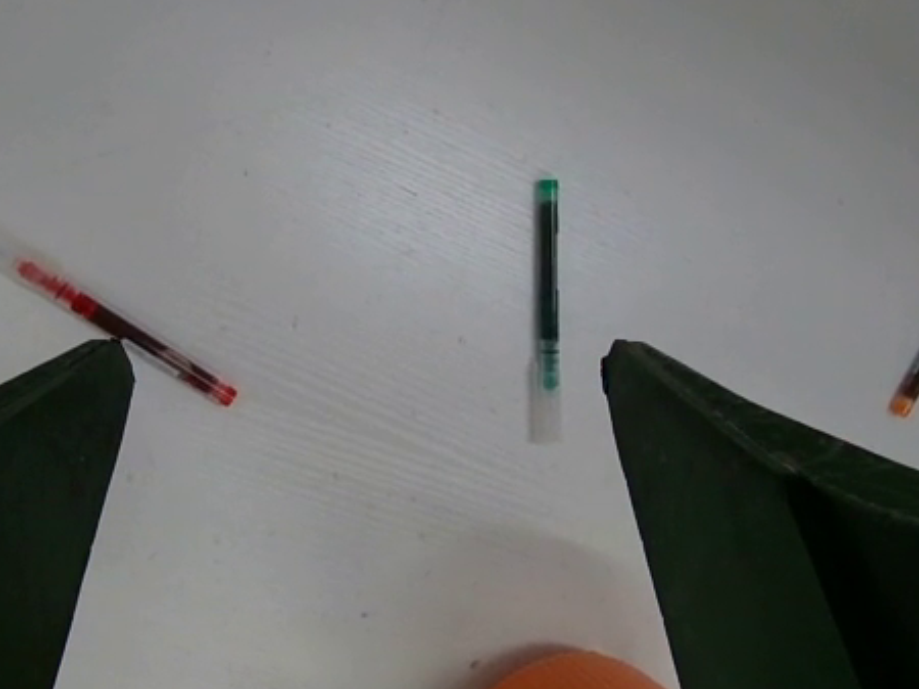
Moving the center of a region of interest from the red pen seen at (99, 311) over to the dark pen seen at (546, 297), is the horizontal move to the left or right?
right
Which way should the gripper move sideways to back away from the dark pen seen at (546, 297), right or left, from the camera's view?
left
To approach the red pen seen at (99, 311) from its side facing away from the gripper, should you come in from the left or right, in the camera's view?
left
